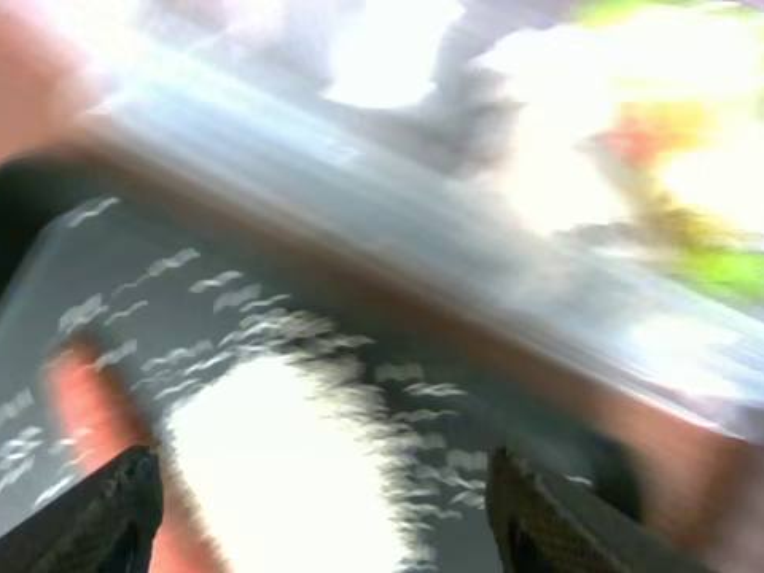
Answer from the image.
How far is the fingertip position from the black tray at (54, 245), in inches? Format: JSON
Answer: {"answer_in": 7.1}
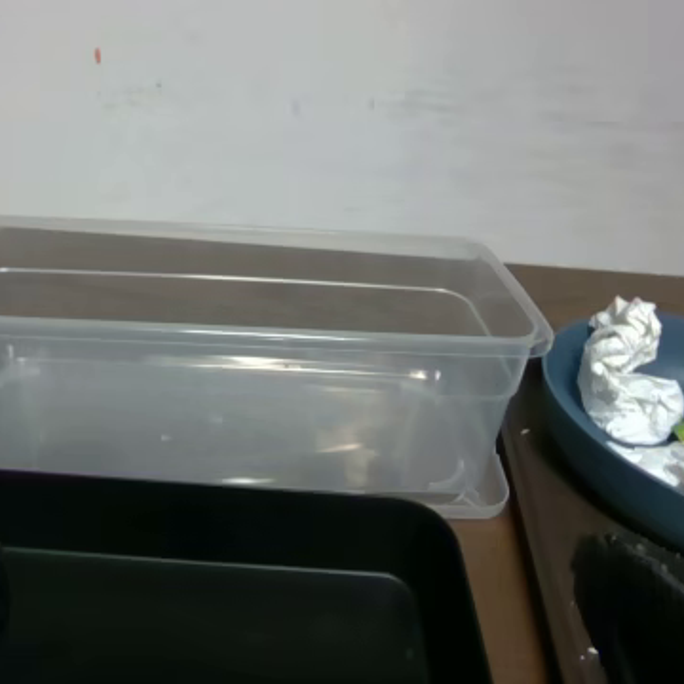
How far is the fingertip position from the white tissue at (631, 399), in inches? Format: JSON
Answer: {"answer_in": 13.8}
